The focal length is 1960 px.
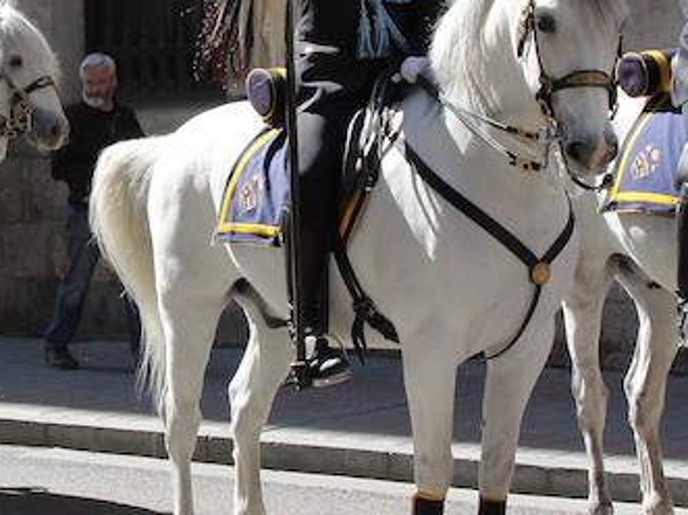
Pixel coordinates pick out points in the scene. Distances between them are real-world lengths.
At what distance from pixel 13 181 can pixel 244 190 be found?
9088 mm

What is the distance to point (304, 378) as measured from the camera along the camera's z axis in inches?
262

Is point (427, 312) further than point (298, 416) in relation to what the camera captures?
No

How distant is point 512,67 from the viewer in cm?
606

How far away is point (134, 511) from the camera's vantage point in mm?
9034

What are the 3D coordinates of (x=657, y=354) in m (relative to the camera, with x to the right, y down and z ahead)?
(1.27, 0.39, 8.07)

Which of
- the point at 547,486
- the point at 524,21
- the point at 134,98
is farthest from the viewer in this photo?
the point at 134,98

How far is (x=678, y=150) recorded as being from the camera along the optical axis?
7.57 meters

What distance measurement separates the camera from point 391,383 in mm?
12381

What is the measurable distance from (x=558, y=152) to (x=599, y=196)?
1.95m

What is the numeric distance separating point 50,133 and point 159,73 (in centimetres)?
563

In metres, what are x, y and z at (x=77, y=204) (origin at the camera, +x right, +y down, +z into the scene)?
(-1.90, -0.38, 13.91)

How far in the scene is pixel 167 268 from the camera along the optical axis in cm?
736

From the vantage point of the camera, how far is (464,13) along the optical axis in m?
6.19

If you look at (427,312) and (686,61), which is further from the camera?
(686,61)

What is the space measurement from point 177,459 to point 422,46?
1812mm

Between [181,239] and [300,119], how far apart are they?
2.78 feet

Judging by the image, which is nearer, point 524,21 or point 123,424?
point 524,21

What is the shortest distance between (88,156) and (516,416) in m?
7.53

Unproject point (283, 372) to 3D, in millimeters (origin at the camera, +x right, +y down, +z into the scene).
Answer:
(-225, 428, 7315)

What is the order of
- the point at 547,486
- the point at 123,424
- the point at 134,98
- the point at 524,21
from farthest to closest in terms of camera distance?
the point at 134,98 > the point at 123,424 > the point at 547,486 > the point at 524,21

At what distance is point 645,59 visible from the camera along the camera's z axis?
268 inches

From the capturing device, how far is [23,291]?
619 inches
